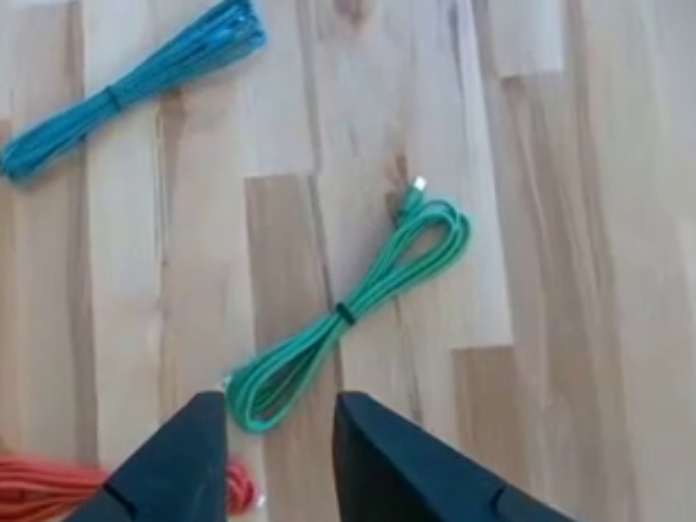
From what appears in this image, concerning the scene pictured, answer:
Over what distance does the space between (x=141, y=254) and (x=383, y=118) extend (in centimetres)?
15.3

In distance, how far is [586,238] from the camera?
40.7 centimetres

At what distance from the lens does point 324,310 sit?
1.294 feet

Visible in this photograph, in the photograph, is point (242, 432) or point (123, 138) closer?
point (242, 432)

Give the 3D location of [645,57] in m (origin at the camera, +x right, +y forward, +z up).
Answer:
(0.155, 0.427, 0.108)

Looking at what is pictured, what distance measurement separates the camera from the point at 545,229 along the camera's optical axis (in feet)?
1.337

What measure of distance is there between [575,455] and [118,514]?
0.356 meters

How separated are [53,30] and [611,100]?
1.037 feet

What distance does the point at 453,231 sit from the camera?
397 millimetres

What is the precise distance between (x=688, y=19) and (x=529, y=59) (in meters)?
0.085

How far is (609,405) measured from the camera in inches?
15.43

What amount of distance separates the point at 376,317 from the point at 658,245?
149mm

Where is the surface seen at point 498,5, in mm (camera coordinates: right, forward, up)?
(80, 430, 141)

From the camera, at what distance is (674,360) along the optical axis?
0.397 meters

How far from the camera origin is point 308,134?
1.351ft

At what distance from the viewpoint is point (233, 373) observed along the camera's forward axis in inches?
14.99

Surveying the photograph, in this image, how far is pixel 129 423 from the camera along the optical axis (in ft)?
1.240

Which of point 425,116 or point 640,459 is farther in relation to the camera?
point 425,116

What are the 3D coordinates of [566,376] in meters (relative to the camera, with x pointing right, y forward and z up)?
(0.109, 0.394, -0.059)
